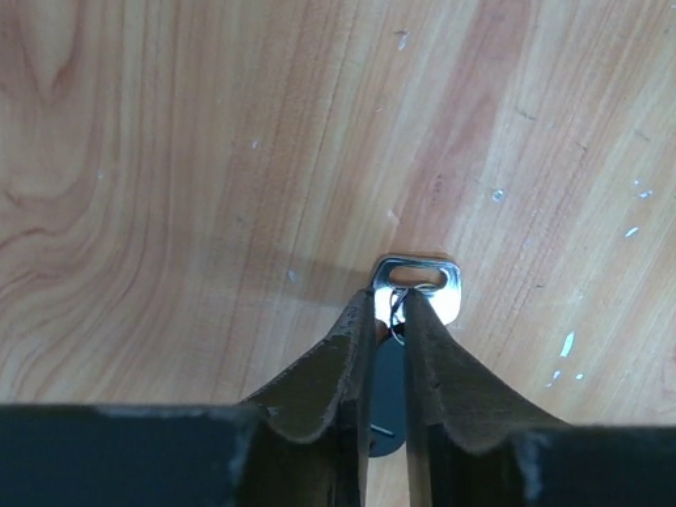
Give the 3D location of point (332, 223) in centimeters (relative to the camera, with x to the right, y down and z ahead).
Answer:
(-0.1, -0.8, 14.3)

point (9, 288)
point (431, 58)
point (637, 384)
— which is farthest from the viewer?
point (637, 384)

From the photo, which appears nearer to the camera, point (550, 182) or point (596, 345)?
point (550, 182)

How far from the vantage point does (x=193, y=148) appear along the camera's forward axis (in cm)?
13.4

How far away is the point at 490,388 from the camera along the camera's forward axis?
0.277 ft

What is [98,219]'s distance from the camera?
0.462ft

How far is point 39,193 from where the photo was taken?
13.8cm

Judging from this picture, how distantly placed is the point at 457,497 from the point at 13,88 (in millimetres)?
125

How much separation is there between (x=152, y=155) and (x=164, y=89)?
1.6 cm

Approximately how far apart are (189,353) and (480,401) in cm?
10.0

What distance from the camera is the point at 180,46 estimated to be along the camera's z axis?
0.124 metres

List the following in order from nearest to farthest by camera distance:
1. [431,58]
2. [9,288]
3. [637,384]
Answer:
[431,58]
[9,288]
[637,384]

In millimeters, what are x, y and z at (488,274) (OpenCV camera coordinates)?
(41, 6, 151)

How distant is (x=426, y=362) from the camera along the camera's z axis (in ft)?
0.312

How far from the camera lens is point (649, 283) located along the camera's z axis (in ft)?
0.504

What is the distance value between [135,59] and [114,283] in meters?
0.056

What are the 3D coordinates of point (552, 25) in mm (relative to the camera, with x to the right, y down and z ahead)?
(49, -52, 122)

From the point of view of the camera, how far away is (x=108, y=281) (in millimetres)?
148

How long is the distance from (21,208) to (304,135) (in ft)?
0.224

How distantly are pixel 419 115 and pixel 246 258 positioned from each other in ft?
0.183

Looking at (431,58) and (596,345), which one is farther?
(596,345)

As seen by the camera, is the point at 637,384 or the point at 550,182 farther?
the point at 637,384

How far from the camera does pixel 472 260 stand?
14.9 cm
